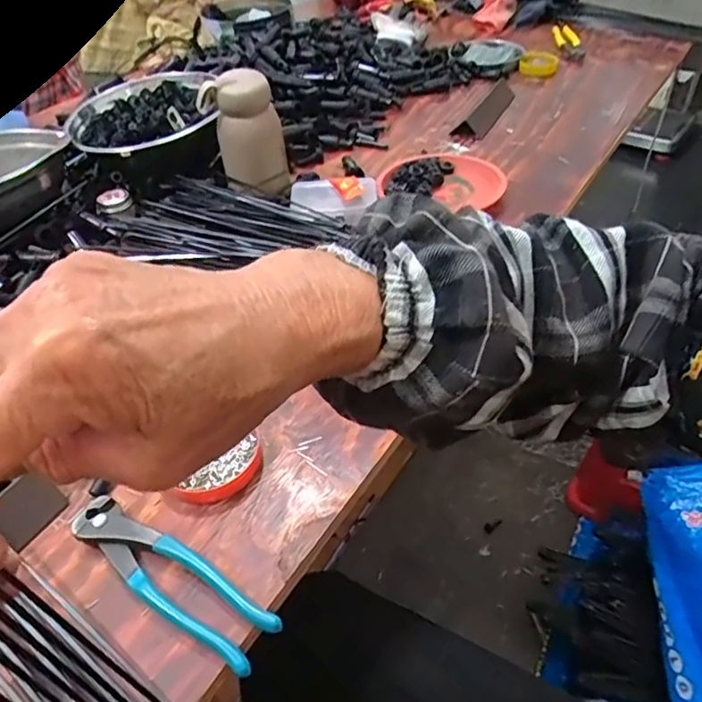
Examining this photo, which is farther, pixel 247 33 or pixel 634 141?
pixel 634 141

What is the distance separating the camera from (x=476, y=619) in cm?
109.4

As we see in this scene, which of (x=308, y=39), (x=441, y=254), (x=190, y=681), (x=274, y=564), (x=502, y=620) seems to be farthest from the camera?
(x=502, y=620)

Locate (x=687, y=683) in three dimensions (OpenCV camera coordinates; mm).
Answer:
(473, 468, 807)

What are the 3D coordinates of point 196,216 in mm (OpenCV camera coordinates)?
(-177, -154, 656)

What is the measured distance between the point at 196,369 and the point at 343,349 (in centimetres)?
5.3

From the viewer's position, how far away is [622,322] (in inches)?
9.92

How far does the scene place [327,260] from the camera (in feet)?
0.713

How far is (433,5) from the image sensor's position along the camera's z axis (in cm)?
130.1

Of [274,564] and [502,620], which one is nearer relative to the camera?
[274,564]

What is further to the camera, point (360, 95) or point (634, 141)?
point (634, 141)

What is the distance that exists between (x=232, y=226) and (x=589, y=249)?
471 millimetres

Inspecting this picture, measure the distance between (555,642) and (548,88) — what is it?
96.9 cm

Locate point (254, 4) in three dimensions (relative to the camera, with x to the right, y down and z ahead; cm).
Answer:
(-20.3, -73.3, 121.3)

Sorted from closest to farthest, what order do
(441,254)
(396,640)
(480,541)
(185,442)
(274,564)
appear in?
(185,442)
(441,254)
(274,564)
(396,640)
(480,541)

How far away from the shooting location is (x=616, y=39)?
3.492ft

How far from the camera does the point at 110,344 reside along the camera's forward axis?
0.155 m

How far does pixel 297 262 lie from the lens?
0.213 m

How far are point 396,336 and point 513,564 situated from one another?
1.129 m

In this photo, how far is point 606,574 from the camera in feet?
3.333

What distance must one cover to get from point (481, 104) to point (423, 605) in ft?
2.992

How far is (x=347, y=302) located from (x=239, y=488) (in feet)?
0.881

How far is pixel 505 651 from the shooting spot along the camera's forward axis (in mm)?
1054
